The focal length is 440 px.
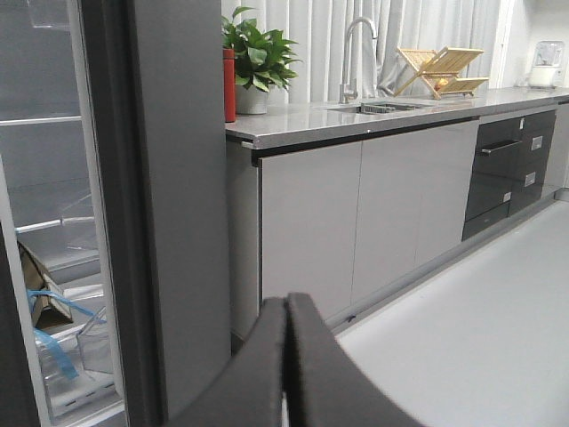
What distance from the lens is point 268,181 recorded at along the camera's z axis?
4.108 feet

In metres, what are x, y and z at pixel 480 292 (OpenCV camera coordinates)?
(0.972, 0.435, 2.156)

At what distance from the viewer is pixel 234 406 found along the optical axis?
66 mm

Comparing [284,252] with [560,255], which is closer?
[284,252]

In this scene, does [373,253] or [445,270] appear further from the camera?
[445,270]

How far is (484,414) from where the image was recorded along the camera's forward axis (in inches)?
57.07

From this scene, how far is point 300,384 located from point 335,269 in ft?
5.023

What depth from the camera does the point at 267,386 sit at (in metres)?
0.073

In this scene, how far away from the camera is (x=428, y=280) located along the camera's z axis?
87.52 inches

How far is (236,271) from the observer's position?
4.342ft

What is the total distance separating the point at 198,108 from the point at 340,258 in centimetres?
88.0

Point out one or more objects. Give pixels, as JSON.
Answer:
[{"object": "grey worktop", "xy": [382, 116]}, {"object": "wooden dish rack", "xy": [440, 72]}, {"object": "chrome tap", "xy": [348, 91]}, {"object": "green potted plant", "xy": [253, 58]}]

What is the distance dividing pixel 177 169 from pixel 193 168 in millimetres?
38

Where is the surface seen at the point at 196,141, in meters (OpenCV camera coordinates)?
(-0.175, -0.127, 0.904)

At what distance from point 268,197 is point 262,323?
3.867 feet

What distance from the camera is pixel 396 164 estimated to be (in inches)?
67.49

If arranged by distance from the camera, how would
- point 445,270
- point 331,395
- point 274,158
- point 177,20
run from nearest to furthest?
point 331,395
point 177,20
point 274,158
point 445,270

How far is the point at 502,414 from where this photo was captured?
57.09 inches
